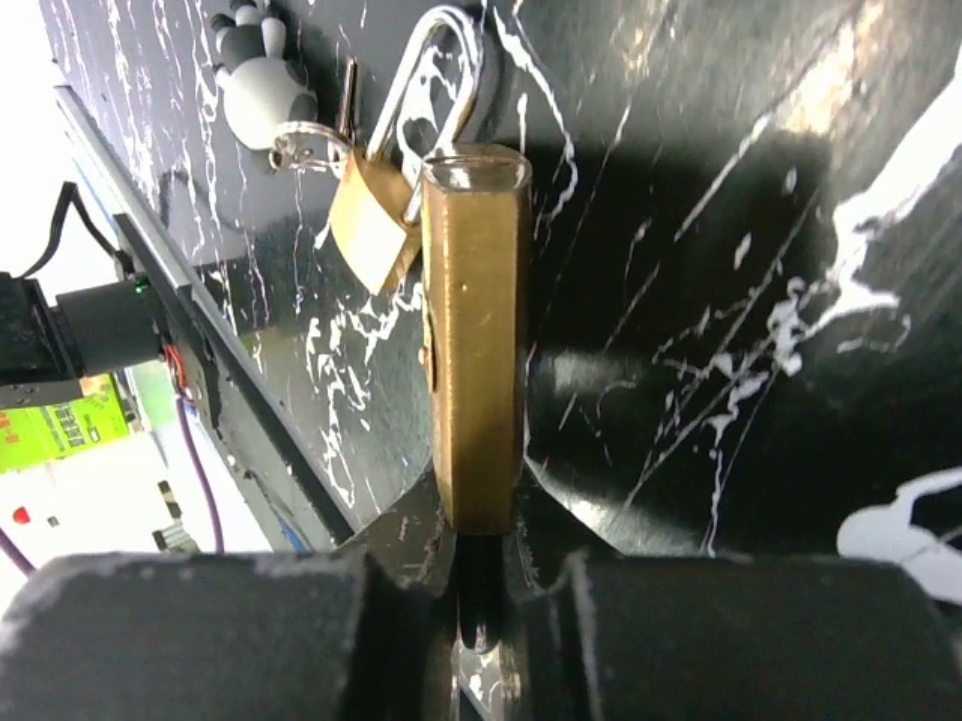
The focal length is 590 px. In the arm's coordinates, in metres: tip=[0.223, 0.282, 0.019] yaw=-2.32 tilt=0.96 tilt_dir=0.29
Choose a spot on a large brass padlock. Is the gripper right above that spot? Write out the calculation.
Large brass padlock: pixel (477, 332)
Going straight down, the gripper lands at: (506, 431)
Gap right in the picture ≈ 0.046 m, ignoring height (the point only appears left of the landing spot because of the viewpoint)
Gap up in the picture ≈ 0.054 m
Picture right, in the arm's axes = (cos(yaw), sin(yaw)) = (cos(-2.32), sin(-2.32)) = (-0.681, -0.732)
Picture up, in the arm's axes = (-sin(yaw), cos(yaw)) = (0.732, -0.681)
Move = gap right × picture right + gap up × picture up = 0.046 × (-0.681, -0.732) + 0.054 × (0.732, -0.681) = (0.008, -0.070) m
Goal = tip + move = (0.223, 0.282) + (0.008, -0.070) = (0.231, 0.212) m
Distance to move = √(0.008² + (-0.070)²) = 0.070 m
Lined up (within 0.02 m)? 0.070 ≥ 0.02, so no
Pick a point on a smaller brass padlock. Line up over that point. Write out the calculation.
Smaller brass padlock: pixel (369, 224)
Going straight down, the gripper lands at: (506, 431)
Gap right in the picture ≈ -0.038 m
Gap up in the picture ≈ 0.049 m
Picture right, in the arm's axes = (cos(yaw), sin(yaw)) = (cos(-2.32), sin(-2.32)) = (-0.681, -0.732)
Picture up, in the arm's axes = (-sin(yaw), cos(yaw)) = (0.732, -0.681)
Move = gap right × picture right + gap up × picture up = -0.038 × (-0.681, -0.732) + 0.049 × (0.732, -0.681) = (0.062, -0.006) m
Goal = tip + move = (0.223, 0.282) + (0.062, -0.006) = (0.285, 0.276) m
Distance to move = √(0.062² + (-0.006)²) = 0.062 m
Lined up before moving (within 0.02 m)? 0.062 ≥ 0.02, so no
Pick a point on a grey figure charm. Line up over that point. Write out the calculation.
Grey figure charm: pixel (253, 68)
Going straight down, the gripper lands at: (506, 431)
Gap right in the picture ≈ -0.088 m
Gap up in the picture ≈ 0.087 m
Picture right, in the arm's axes = (cos(yaw), sin(yaw)) = (cos(-2.32), sin(-2.32)) = (-0.681, -0.732)
Picture up, in the arm's axes = (-sin(yaw), cos(yaw)) = (0.732, -0.681)
Move = gap right × picture right + gap up × picture up = -0.088 × (-0.681, -0.732) + 0.087 × (0.732, -0.681) = (0.124, 0.005) m
Goal = tip + move = (0.223, 0.282) + (0.124, 0.005) = (0.347, 0.287) m
Distance to move = √(0.124² + 0.005²) = 0.124 m
Lined up before moving (within 0.02 m)? 0.124 ≥ 0.02, so no
